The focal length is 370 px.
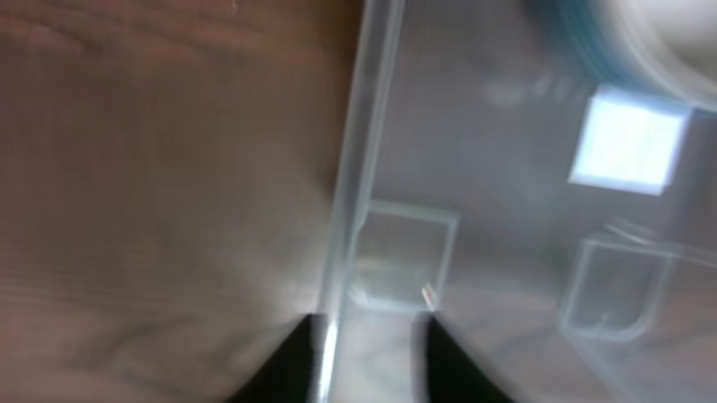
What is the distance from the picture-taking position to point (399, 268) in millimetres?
264

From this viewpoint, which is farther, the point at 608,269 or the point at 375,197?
the point at 608,269

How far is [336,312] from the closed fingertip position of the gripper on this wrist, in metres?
0.180

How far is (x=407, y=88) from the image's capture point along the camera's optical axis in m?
0.238

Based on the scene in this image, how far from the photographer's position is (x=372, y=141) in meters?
0.244

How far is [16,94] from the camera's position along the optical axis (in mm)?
226

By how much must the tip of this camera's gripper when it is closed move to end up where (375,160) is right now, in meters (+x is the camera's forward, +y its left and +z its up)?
(0.151, -0.011, 0.062)

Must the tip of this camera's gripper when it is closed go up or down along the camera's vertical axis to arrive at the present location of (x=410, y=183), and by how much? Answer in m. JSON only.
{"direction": "up", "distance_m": 0.047}

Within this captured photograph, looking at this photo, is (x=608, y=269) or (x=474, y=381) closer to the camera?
(x=474, y=381)

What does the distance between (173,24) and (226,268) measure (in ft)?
0.530

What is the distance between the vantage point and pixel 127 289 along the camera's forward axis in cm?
25.5

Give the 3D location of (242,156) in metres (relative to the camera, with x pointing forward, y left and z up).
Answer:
(0.241, 0.079, 0.031)

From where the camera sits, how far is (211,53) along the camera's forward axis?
0.227 meters

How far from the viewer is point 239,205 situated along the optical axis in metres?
0.248

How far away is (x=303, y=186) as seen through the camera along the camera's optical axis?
24.7 cm

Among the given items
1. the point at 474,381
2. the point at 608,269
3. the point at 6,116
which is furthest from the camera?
the point at 608,269

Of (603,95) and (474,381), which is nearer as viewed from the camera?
(474,381)

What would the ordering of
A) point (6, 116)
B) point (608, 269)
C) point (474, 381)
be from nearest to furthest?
point (474, 381)
point (6, 116)
point (608, 269)

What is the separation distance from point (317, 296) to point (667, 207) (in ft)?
0.873

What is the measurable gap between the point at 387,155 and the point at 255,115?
0.090 m

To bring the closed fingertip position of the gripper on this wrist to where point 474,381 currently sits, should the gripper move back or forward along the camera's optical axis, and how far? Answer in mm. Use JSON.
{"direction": "back", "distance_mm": 35}

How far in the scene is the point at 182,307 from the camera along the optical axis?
0.260 metres

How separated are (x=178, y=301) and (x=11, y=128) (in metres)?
0.153

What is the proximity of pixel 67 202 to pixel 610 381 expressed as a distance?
430mm

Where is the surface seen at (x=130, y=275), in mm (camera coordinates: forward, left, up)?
(253, 162, -52)

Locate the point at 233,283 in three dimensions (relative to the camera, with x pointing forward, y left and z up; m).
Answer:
(0.259, 0.091, -0.058)

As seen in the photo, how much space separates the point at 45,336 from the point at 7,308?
31mm
